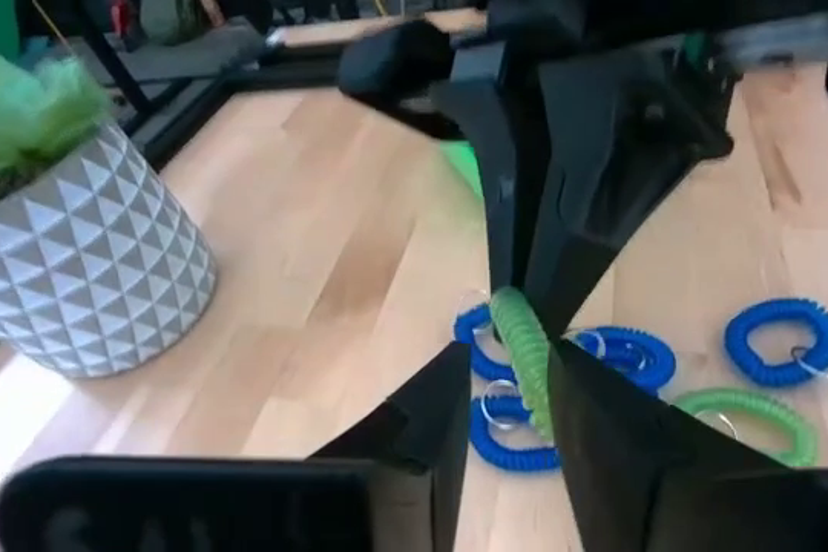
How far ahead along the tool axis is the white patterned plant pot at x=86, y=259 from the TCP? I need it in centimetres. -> 15.7
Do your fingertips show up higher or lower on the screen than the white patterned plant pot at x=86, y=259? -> lower
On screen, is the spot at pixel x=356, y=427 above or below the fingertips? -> below
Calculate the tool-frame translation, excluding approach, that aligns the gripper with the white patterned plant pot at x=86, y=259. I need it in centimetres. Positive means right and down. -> -21.0, 2.5
